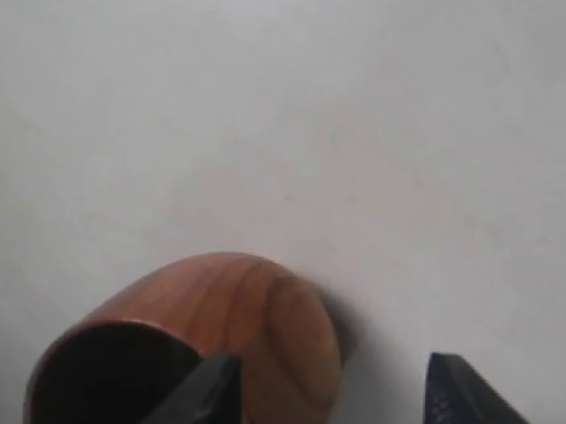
Robot, how far forward along the gripper's pointing direction is the wooden cup at column 258, row 329 from your fingertips?
(a) 4.1cm
(b) 8.8cm
(a)
is the gripper right of the wooden cup at column 258, row 329
(a) Yes
(b) No
(a)
